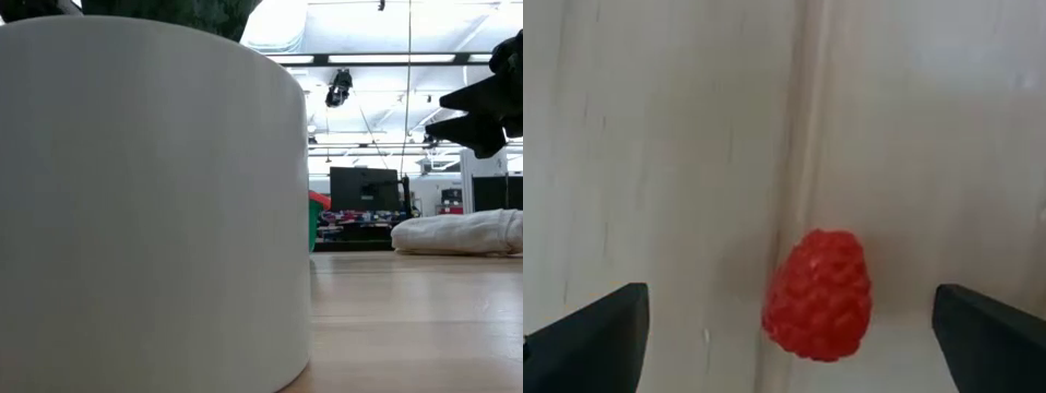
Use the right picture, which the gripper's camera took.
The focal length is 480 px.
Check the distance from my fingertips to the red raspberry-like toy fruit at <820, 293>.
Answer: 1.4cm
